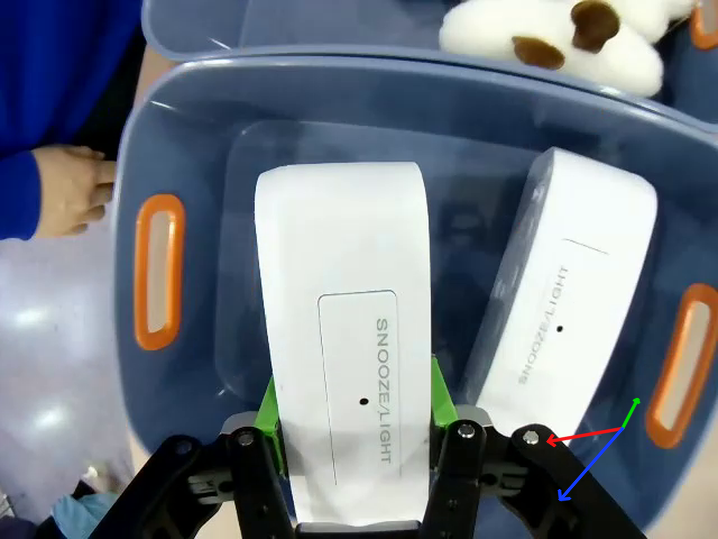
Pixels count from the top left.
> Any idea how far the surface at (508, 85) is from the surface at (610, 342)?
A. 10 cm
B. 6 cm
A. 10 cm
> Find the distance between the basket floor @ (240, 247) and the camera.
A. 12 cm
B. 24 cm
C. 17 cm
B. 24 cm
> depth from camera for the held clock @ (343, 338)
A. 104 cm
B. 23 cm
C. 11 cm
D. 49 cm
C. 11 cm
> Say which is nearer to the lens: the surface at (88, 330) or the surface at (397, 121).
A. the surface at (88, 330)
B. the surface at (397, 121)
B. the surface at (397, 121)
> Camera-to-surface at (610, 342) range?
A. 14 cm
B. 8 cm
A. 14 cm
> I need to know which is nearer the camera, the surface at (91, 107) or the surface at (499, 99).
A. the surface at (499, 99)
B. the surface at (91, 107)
A. the surface at (499, 99)
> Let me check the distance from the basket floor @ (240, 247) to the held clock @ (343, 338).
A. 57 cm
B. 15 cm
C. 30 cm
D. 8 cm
B. 15 cm
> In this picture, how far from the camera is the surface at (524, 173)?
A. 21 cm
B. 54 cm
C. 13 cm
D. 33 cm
A. 21 cm
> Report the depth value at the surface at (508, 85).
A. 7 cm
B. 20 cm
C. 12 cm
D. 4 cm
C. 12 cm
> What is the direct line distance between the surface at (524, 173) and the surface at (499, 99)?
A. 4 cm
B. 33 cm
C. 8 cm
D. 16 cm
C. 8 cm
